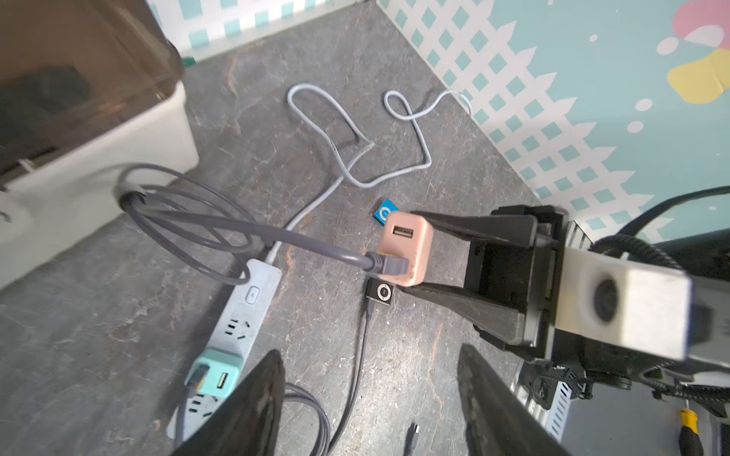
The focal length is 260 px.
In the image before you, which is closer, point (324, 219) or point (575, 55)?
point (324, 219)

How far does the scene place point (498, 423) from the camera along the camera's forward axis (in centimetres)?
6.7

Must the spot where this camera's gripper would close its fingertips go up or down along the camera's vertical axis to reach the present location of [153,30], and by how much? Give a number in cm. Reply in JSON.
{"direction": "up", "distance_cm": 17.9}

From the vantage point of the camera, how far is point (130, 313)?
27.9 cm

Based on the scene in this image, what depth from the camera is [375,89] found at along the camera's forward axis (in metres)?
0.513

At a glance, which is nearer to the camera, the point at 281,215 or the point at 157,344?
the point at 157,344

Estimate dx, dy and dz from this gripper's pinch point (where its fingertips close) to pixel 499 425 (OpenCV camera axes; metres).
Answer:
(0.034, 0.000, -0.029)

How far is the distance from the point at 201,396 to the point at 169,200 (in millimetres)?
218

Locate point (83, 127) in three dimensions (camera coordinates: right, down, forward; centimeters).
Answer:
(-20.6, -6.3, 18.4)

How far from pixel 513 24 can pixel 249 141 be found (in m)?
0.533

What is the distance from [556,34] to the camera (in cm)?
46.4

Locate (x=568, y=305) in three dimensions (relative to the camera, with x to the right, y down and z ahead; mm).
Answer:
(127, 50, 162)

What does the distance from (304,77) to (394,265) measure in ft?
1.415

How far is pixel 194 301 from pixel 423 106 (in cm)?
52.3

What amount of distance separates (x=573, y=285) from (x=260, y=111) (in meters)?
0.435

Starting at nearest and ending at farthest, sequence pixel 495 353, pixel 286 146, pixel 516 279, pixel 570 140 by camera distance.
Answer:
1. pixel 516 279
2. pixel 286 146
3. pixel 495 353
4. pixel 570 140

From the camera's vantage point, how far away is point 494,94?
59.1 cm

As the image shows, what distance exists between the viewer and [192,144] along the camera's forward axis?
30.3 cm

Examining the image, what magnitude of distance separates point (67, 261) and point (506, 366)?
0.620 meters

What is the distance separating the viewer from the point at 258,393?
0.075 metres

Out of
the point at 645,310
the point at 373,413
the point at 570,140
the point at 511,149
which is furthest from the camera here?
the point at 511,149

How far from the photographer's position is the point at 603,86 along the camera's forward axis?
46.3cm

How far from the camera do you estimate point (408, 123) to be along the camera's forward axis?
1.711 ft

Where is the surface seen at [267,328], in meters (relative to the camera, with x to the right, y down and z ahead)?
(-0.128, 0.128, 0.324)

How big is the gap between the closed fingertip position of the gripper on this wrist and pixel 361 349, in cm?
29.1

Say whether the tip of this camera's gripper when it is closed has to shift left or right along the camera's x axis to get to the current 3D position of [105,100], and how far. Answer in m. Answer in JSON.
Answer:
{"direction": "left", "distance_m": 0.191}

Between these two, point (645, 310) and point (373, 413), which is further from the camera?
point (373, 413)
